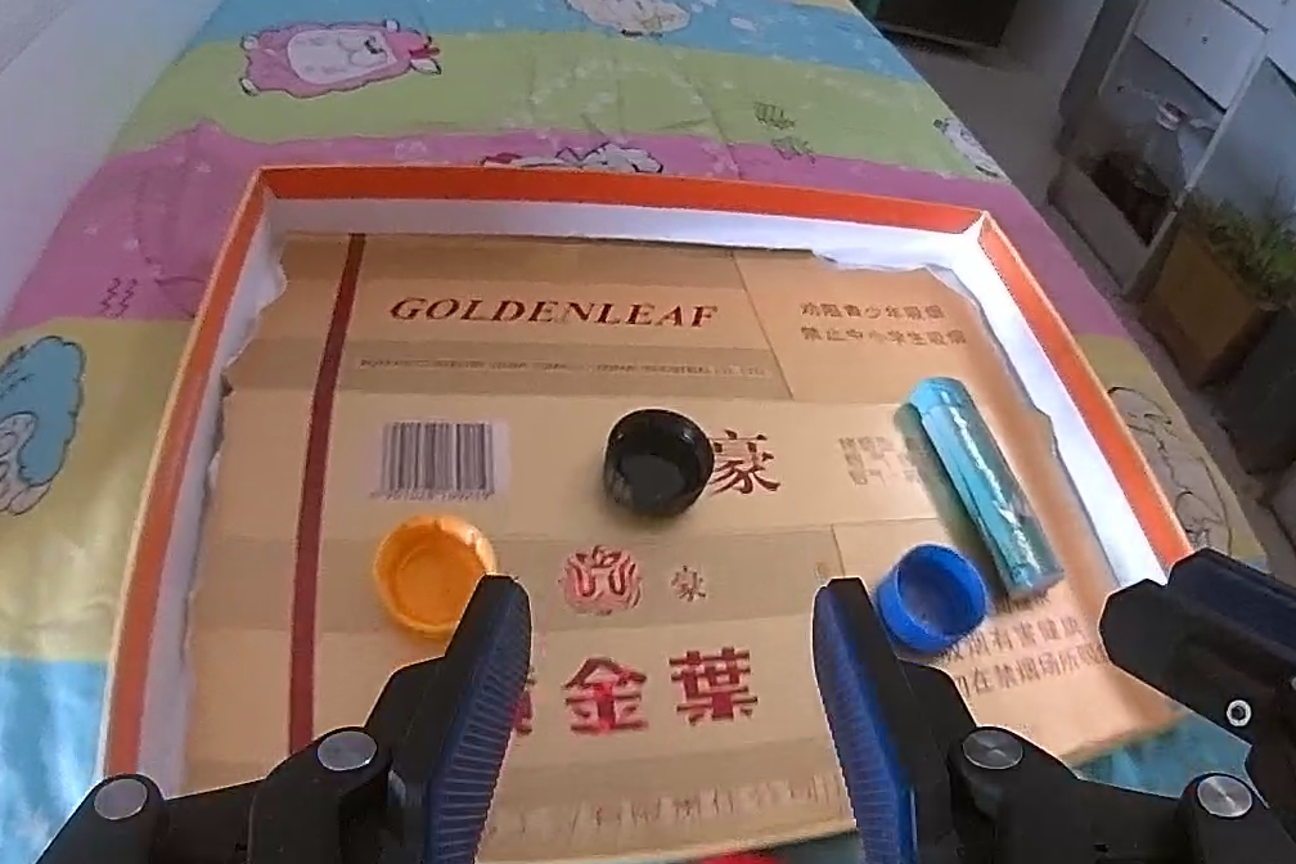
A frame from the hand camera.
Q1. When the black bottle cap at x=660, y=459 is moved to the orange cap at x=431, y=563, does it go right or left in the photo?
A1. left

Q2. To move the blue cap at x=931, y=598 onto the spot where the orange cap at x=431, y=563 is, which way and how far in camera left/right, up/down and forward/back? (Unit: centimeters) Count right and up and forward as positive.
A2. -13.5, 1.7, -2.8

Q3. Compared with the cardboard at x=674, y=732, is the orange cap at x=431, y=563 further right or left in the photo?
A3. left

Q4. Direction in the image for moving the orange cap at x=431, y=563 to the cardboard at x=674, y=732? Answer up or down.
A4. down

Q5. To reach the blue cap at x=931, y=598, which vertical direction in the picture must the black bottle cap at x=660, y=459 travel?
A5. down

